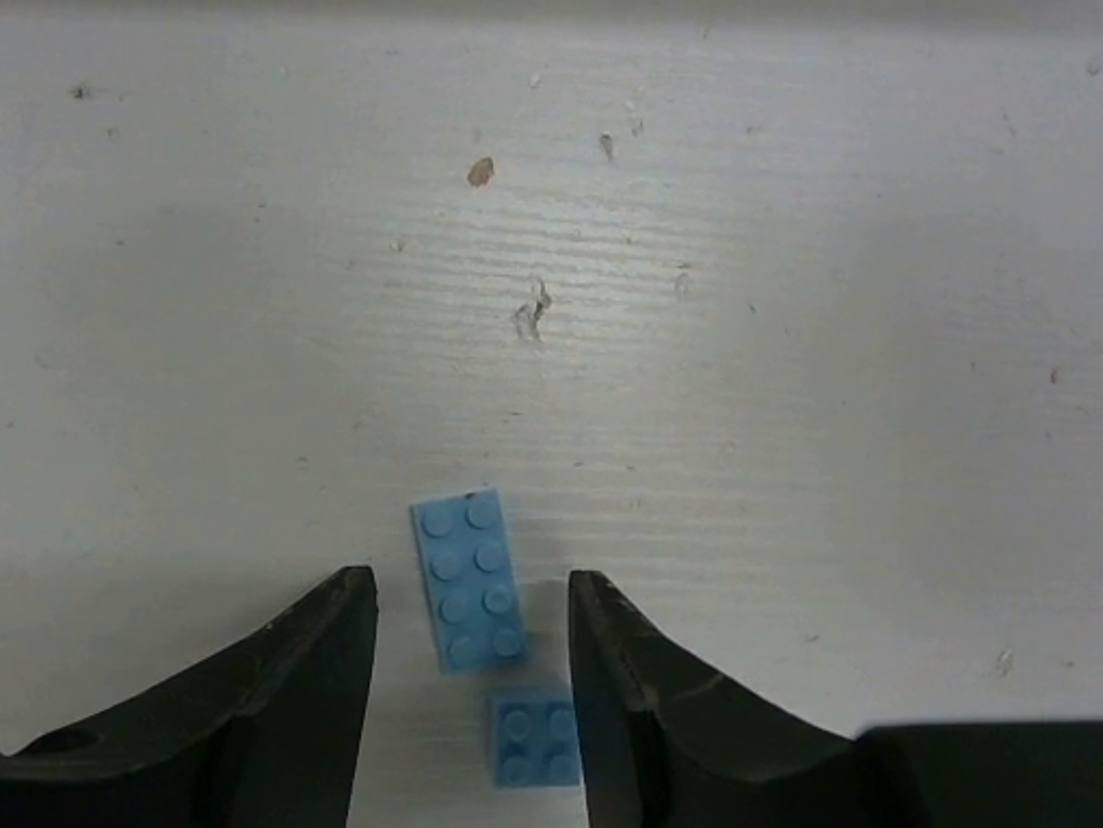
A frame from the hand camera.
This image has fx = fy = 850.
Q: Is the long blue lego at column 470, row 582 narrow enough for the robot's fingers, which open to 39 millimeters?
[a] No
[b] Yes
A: [b]
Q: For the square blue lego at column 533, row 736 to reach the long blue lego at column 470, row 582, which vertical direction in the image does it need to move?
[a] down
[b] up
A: [b]
